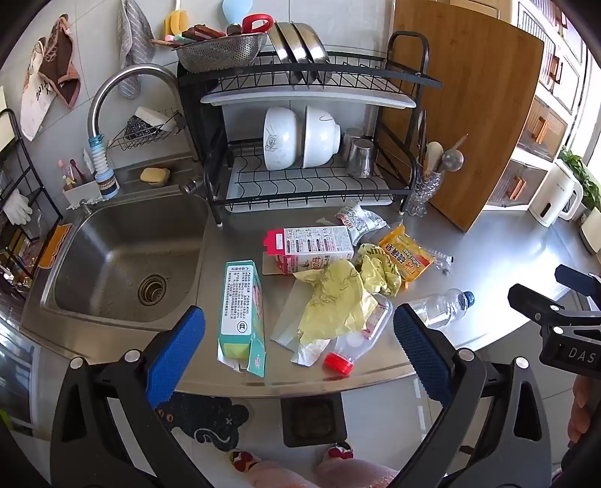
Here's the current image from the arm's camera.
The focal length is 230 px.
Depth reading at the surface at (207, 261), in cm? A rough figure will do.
42 cm from the camera.

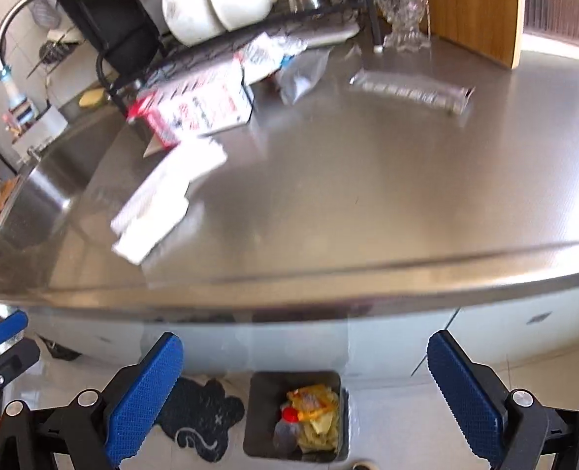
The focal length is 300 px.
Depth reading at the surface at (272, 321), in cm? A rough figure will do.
21 cm from the camera.

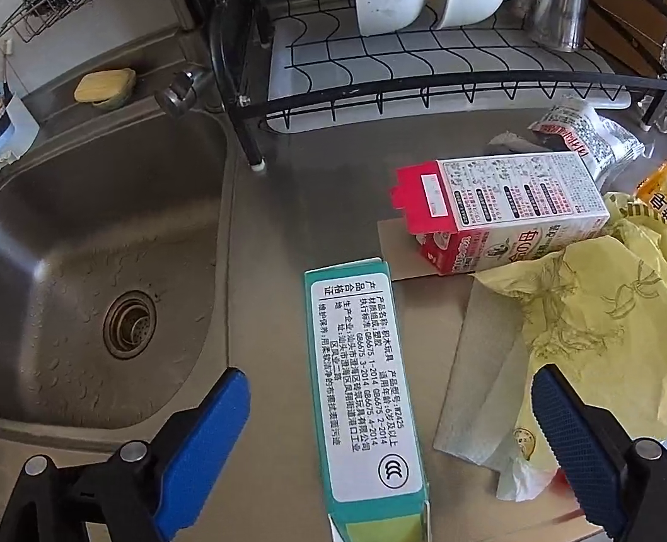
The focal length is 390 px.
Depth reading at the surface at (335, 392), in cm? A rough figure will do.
16 cm from the camera.

